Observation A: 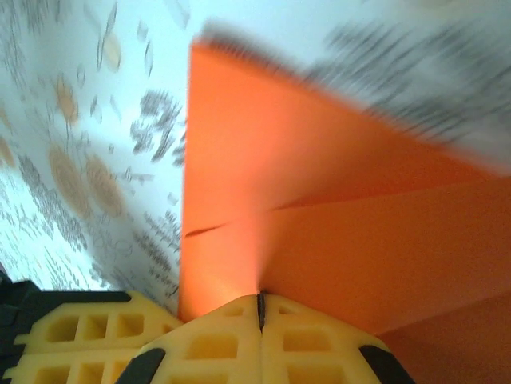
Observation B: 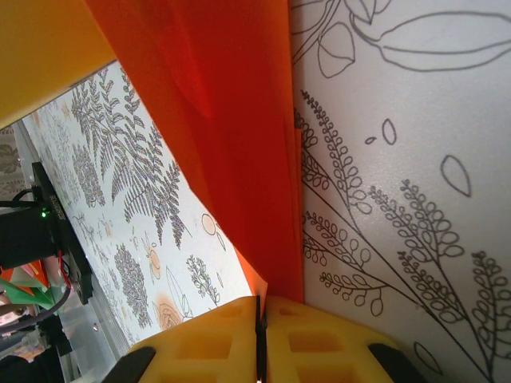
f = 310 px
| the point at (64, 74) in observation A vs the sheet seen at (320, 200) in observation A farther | point at (64, 74) in observation A |
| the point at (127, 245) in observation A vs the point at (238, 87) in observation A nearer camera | point at (238, 87) in observation A |
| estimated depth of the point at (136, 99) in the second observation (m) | 0.134 |
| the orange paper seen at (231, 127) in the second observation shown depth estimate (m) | 0.072 |
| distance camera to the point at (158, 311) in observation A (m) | 0.131 |
